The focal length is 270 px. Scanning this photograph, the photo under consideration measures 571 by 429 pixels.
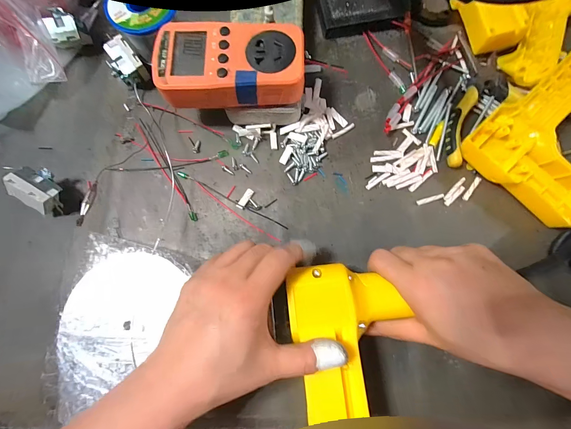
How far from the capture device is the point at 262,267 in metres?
0.190

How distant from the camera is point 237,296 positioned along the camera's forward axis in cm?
17.8

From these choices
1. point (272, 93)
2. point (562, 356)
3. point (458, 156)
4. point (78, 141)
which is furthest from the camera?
point (78, 141)

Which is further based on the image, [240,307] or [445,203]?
[445,203]

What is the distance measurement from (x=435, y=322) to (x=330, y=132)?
0.192 m

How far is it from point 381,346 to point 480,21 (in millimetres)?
321

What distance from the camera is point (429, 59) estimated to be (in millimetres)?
294

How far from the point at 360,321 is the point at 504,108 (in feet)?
0.780

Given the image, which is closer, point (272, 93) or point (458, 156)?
point (272, 93)

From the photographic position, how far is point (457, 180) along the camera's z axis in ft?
0.880

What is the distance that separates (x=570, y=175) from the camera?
0.799 ft

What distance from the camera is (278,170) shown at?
0.276 metres

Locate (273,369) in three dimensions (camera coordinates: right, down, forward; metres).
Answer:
(-0.008, 0.101, 0.177)

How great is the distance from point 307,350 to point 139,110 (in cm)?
29.0

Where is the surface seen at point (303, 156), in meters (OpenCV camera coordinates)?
(0.019, -0.059, 0.274)

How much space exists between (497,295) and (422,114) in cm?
19.2

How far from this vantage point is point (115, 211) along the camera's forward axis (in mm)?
268

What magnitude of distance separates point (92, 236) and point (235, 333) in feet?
0.593

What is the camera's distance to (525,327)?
6.40 inches

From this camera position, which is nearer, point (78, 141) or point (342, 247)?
point (342, 247)

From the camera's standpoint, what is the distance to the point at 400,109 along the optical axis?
281 millimetres

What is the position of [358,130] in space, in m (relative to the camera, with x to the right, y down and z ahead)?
(0.077, -0.088, 0.283)

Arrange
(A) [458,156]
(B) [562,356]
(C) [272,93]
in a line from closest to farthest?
(B) [562,356] < (C) [272,93] < (A) [458,156]
